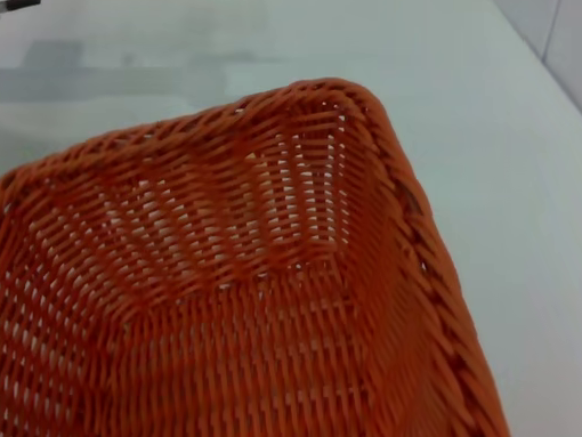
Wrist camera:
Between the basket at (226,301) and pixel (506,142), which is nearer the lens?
The basket at (226,301)
